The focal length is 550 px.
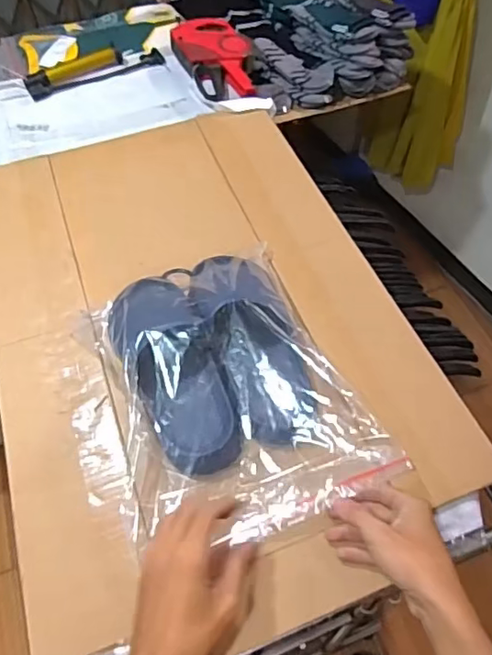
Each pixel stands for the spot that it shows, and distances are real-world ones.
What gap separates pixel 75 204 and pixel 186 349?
14.63 inches

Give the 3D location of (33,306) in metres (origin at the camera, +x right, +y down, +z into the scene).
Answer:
(-0.278, -0.028, 0.739)

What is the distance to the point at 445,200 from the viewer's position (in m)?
1.860

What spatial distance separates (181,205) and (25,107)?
0.395 metres

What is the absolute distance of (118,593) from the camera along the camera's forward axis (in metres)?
0.546

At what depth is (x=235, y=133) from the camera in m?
0.932

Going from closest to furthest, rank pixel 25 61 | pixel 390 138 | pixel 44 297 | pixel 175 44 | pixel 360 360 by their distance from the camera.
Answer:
1. pixel 360 360
2. pixel 44 297
3. pixel 175 44
4. pixel 25 61
5. pixel 390 138

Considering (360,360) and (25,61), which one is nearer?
(360,360)

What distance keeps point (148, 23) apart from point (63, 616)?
3.913 feet

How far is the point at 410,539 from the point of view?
47.6cm

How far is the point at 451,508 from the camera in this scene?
58.4cm

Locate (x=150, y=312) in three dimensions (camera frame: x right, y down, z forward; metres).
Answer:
(-0.108, -0.018, 0.639)

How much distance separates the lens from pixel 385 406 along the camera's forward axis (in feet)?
2.085

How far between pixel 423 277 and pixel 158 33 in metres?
1.150

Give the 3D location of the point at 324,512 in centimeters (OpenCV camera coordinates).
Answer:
(8.1, 18.9, 56.7)

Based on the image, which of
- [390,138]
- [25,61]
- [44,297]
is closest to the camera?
[44,297]

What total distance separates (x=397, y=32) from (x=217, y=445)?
1.019m

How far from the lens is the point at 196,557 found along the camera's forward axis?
1.514 feet

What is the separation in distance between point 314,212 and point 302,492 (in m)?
0.422

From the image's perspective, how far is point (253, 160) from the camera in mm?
889

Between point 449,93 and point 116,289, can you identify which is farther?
point 449,93

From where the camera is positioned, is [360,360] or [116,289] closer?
[360,360]

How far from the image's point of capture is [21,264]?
2.560ft
